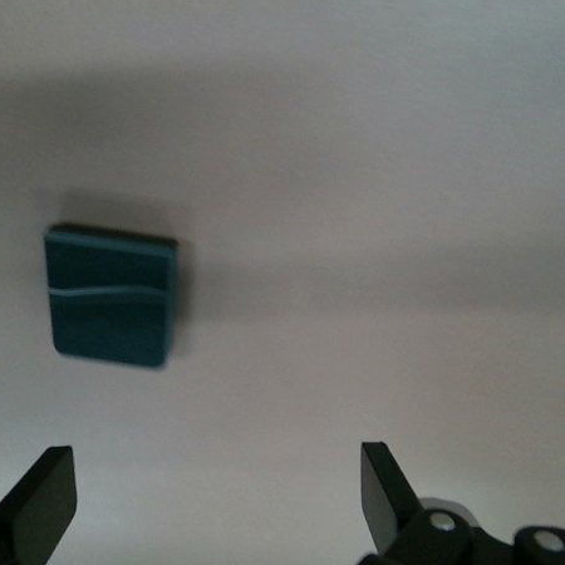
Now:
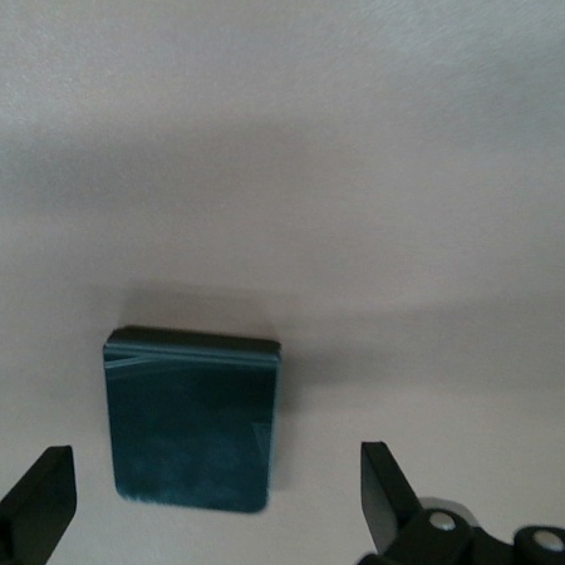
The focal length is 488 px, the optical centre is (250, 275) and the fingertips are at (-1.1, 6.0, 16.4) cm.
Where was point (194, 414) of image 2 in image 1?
[111, 290]
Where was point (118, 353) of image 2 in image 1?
[57, 242]
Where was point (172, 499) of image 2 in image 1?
[96, 354]
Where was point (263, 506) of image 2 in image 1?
[162, 364]
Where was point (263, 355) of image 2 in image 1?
[160, 248]
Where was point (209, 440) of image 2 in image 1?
[121, 310]
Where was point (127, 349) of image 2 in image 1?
[63, 240]
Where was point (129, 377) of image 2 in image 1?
[65, 261]
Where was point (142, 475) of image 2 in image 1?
[74, 336]
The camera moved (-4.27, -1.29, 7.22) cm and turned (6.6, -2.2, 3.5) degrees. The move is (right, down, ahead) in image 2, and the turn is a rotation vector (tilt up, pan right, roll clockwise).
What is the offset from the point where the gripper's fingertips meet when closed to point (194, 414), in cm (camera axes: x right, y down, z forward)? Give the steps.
Same point in image 1: (111, 290)
Lens distortion: small
Without the rotation = (111, 290) rotated by (-6.6, 2.2, -3.5) degrees = (133, 354)
Disparity in x = 133 − 194 = -61 px
Pixels from centre = 133 − 250 = -117 px
Depth = (focal length × move right − pixels from centre × move ahead) ÷ disparity = (488 × (-4.27) − (-117) × 7.22) ÷ (-61) = (-2083.76 − (-844.74)) ÷ (-61) = -1239.02 ÷ (-61) = 20.3 cm
Right of the camera = (x − centre x) × depth ÷ focal length = (194 − 250) × 20.3 ÷ 488 = -2.3 cm
Down from the camera = (y − centre y) × depth ÷ focal length = (414 − 275) × 20.3 ÷ 488 = 5.8 cm
From the fingertips = (right, down, depth) − fingertips = (-2.3, 5.8, 20.3) − (-1.1, 6.0, 16.4) = (-1.2, -0.2, 3.9) cm
If I closed now, would that point be between the fingertips? no
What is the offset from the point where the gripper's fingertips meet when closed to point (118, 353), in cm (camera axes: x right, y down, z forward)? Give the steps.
Same point in image 1: (57, 242)
Lens distortion: small
Without the rotation = (57, 242) rotated by (-6.6, 2.2, -3.5) degrees = (78, 309)
Disparity in y = 309 − 353 = -44 px
Pixels from centre = 309 − 275 = 34 px
Depth = (focal length × move down − pixels from centre × move ahead) ÷ disparity = (488 × (-1.29) − 34 × 7.22) ÷ (-44) = (-629.52 − 245.48) ÷ (-44) = -875 ÷ (-44) = 19.9 cm
Right of the camera = (x − centre x) × depth ÷ focal length = (118 − 250) × 19.9 ÷ 488 = -5.4 cm
Down from the camera = (y − centre y) × depth ÷ focal length = (353 − 275) × 19.9 ÷ 488 = 3.2 cm
From the fingertips = (right, down, depth) − fingertips = (-5.4, 3.2, 19.9) − (-1.1, 6.0, 16.4) = (-4.3, -2.8, 3.5) cm
If I closed now, would that point be between the fingertips? no
